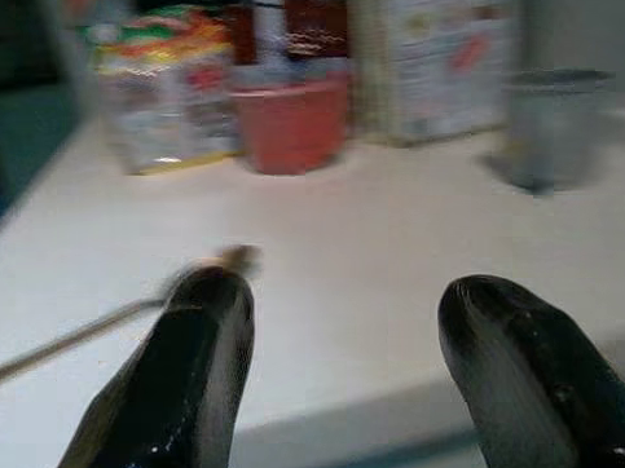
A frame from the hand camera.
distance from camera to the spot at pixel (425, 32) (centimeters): 50
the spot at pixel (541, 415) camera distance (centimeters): 7
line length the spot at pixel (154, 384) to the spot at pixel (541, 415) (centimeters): 5
